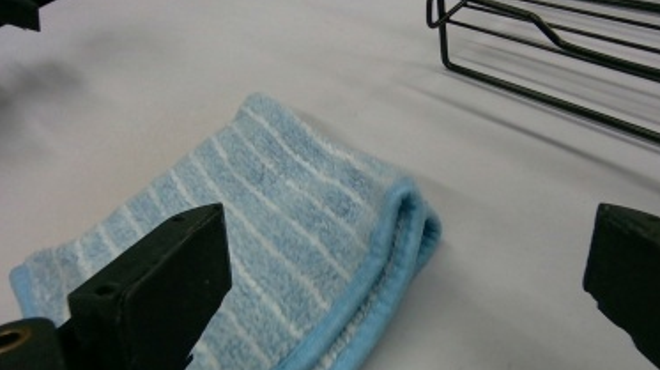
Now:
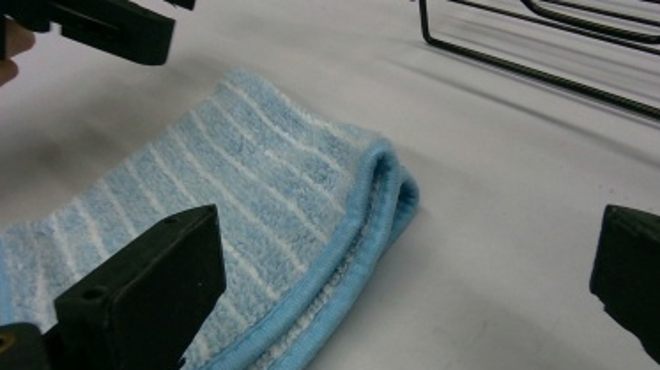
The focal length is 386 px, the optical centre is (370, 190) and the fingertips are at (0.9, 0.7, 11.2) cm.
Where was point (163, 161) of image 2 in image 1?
[185, 189]
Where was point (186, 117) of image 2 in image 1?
[207, 144]
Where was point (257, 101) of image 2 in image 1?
[278, 130]
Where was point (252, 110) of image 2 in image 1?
[273, 139]
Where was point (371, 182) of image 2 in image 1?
[395, 220]
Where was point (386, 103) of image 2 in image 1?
[406, 130]
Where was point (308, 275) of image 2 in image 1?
[331, 313]
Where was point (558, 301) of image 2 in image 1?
[584, 344]
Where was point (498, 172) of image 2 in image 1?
[520, 205]
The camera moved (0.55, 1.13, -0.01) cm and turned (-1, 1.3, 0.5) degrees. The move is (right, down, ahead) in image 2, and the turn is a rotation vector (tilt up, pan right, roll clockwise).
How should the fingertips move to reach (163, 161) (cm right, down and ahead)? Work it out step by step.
Same point in image 1: (185, 189)
Lens distortion: small
Without the rotation = (185, 189) rotated by (1, -1.3, -0.5) degrees = (174, 184)
Disparity in y = 184 - 161 = 23 px
Pixels from centre = 184 - 190 = -6 px
Depth = (focal length · move down - pixels from centre · move ahead) / disparity = (386 · 1.13 - (-6) · (-0.01)) / 23 = (436.18 - 0.06) / 23 = 436.12 / 23 = 19.0 cm
Right of the camera = (x - centre x) · depth / focal length = (163 - 370) · 19.0 / 386 = -10.2 cm
Down from the camera = (y - centre y) · depth / focal length = (161 - 190) · 19.0 / 386 = -1.4 cm
Offset = (right, down, depth) - fingertips = (-10.2, -1.4, 19.0) - (0.9, 0.7, 11.2) = (-11.1, -2.1, 7.8) cm
Between the fingers? no
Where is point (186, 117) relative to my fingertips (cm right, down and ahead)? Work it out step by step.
Same point in image 1: (207, 144)
Lens distortion: small
Without the rotation = (207, 144) rotated by (1, -1.3, -0.5) degrees = (196, 138)
Disparity in y = 138 - 117 = 21 px
Pixels from centre = 138 - 190 = -52 px
Depth = (focal length · move down - pixels from centre · move ahead) / disparity = (386 · 1.13 - (-52) · (-0.01)) / 21 = (436.18 - 0.52) / 21 = 435.66 / 21 = 20.7 cm
Right of the camera = (x - centre x) · depth / focal length = (186 - 370) · 20.7 / 386 = -9.9 cm
Down from the camera = (y - centre y) · depth / focal length = (117 - 190) · 20.7 / 386 = -3.9 cm
Offset = (right, down, depth) - fingertips = (-9.9, -3.9, 20.7) - (0.9, 0.7, 11.2) = (-10.8, -4.6, 9.5) cm
Between the fingers? no
